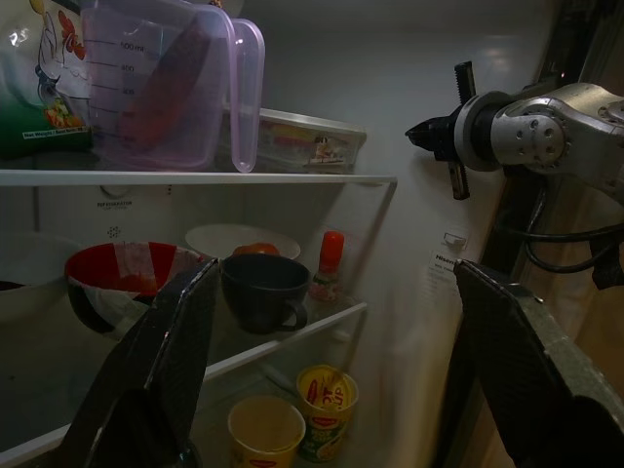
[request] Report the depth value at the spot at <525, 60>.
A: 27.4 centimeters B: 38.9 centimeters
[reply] B
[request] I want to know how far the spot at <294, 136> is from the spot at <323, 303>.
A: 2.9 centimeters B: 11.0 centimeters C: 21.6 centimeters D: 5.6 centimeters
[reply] C
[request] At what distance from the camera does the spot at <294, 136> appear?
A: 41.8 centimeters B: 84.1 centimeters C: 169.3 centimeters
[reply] A
